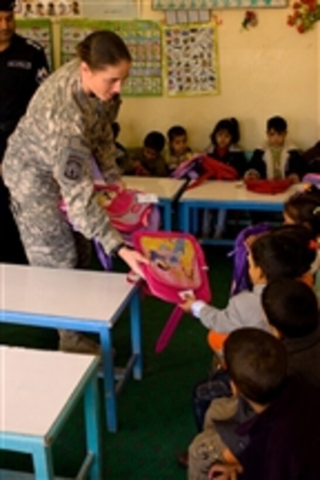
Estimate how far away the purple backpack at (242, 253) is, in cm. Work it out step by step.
Opposite edges: (254, 224), (230, 296)
Real span ≈ 30.1 cm
Span in the image = sqrt((254 - 230)^2 + (296 - 224)^2) = 76 px
Focal length ≈ 610 px
Depth = focal length * real span / span in the image = 610 * 30.1 / 76 = 241.6 cm
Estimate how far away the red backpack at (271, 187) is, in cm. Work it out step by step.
Opposite edges: (245, 184), (292, 184)
Real span ≈ 30.6 cm
Span in the image = 292 - 245 = 47 px
Depth = focal length * real span / span in the image = 610 * 30.6 / 47 = 397.1 cm
